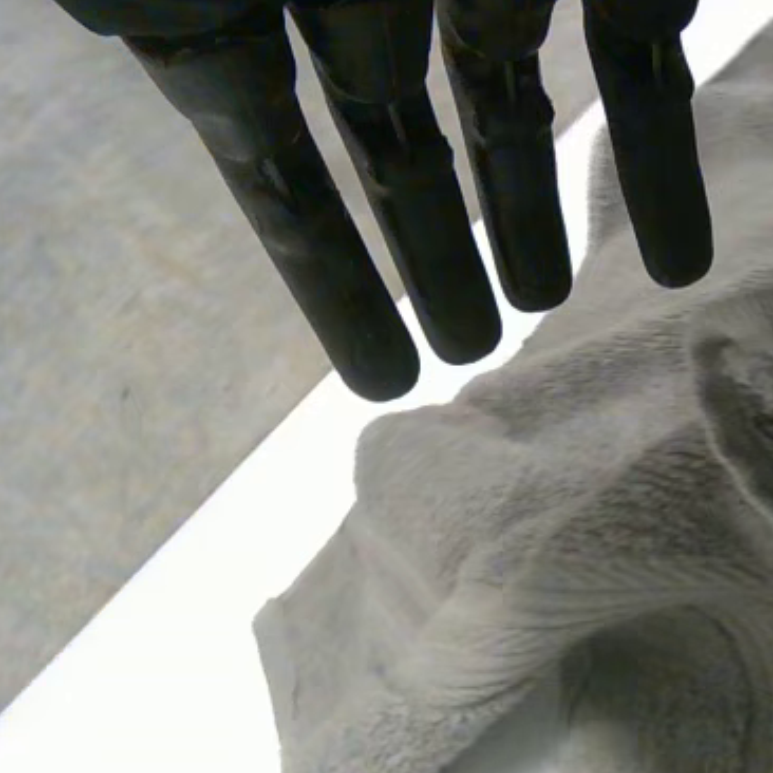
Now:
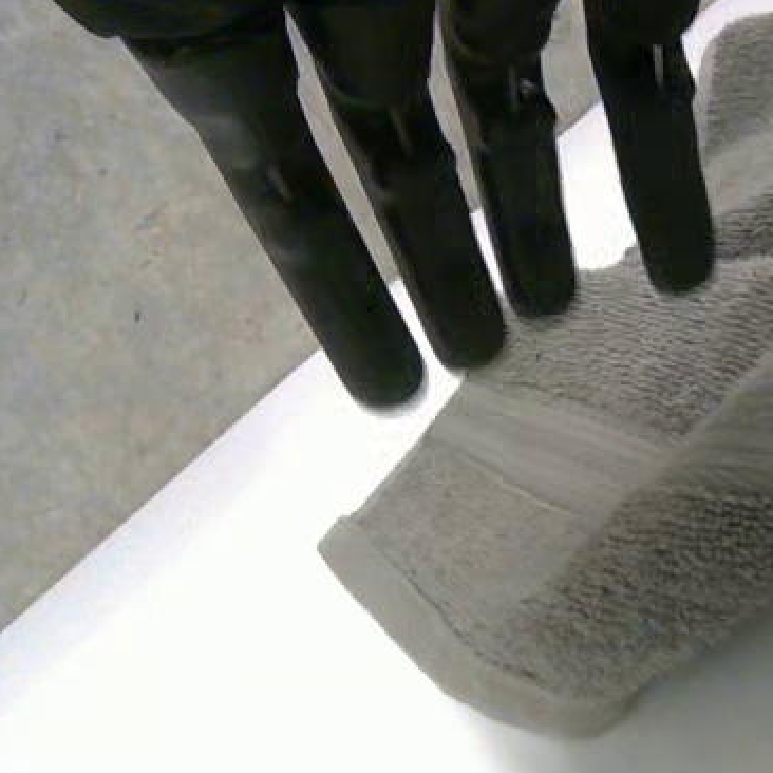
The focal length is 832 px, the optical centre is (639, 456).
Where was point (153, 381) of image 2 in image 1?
[144, 451]
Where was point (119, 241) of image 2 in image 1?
[102, 329]
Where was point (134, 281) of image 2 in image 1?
[118, 363]
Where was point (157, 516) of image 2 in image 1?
[153, 576]
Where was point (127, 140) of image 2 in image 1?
[101, 236]
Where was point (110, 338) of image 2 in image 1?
[102, 417]
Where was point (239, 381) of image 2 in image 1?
[224, 444]
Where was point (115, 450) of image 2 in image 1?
[114, 517]
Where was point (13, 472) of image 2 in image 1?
[25, 543]
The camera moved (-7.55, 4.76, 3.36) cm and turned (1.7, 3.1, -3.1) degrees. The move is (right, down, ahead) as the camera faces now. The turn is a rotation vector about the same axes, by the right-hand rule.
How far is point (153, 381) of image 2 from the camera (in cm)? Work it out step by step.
Same point in image 1: (144, 451)
Lens distortion: small
Corrected for the turn = (144, 451) rotated by (-1.7, -3.1, 3.1) degrees = (81, 447)
Shift in x = 81 - 153 = -72 px
Pixels from centre = 81 - 639 = -558 px
Depth = (focal length × move right - pixels from centre × move ahead) / shift = (832 × (-7.55) - (-558) × 3.36) / (-72) = (-6281.6 - (-1874.88)) / (-72) = -4406.72 / (-72) = 61.2 cm
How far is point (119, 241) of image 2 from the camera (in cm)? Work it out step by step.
Same point in image 1: (102, 329)
Lens distortion: small
Corrected for the turn = (102, 329) rotated by (-1.7, -3.1, 3.1) degrees = (46, 319)
Shift in y = 319 - 241 = 78 px
Pixels from centre = 319 - 456 = -137 px
Depth = (focal length × move down - pixels from centre × move ahead) / shift = (832 × 4.76 - (-137) × 3.36) / 78 = (3960.32 - (-460.32)) / 78 = 4420.64 / 78 = 56.7 cm
